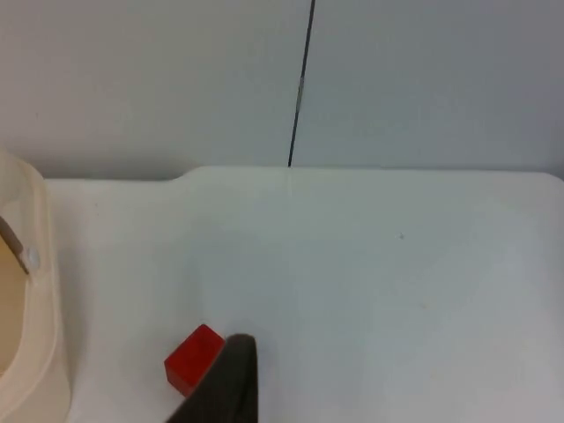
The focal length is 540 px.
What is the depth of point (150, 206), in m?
0.63
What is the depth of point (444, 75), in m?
0.59
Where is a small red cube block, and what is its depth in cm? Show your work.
Position in the image: (189, 363)
Endpoints: (171, 384), (213, 332)
Apparent size = √((213 - 171)² + (384 - 332)²) = 67 px
True size ≈ 6.0 cm
Distance from the camera = focal length × true size / apparent size = 540 × 6.0 / 67 = 48.4 cm
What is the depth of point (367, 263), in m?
0.61
